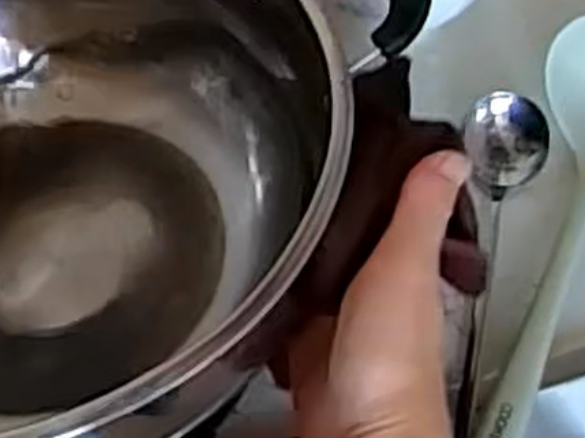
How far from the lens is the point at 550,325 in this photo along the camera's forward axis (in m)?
0.479

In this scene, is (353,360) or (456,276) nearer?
(353,360)

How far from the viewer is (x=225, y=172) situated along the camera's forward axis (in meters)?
0.476

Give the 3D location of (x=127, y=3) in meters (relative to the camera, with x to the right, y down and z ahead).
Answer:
(-0.078, -0.103, 0.505)

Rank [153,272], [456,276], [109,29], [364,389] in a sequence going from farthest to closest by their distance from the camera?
1. [109,29]
2. [153,272]
3. [456,276]
4. [364,389]

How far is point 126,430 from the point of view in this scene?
1.250 feet

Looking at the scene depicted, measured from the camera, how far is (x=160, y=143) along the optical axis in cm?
49.6

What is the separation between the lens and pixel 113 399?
322mm

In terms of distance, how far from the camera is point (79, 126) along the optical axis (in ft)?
1.667

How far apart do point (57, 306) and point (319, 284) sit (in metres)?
0.128

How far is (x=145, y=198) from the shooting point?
0.481 metres

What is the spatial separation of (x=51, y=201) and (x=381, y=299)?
20.3cm

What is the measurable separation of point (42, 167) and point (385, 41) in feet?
0.618

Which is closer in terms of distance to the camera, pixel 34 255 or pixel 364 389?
pixel 364 389

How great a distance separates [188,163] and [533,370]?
186mm

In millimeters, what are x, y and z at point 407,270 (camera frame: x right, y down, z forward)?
(39, 18, 351)

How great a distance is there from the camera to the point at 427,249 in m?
0.355

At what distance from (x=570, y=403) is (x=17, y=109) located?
29.9 cm

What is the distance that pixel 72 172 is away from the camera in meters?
0.499

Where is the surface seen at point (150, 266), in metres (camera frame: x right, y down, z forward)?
(-0.062, 0.021, 0.461)

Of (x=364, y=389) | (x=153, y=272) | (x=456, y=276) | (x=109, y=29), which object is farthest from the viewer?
(x=109, y=29)

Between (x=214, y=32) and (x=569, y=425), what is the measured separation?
0.251 m
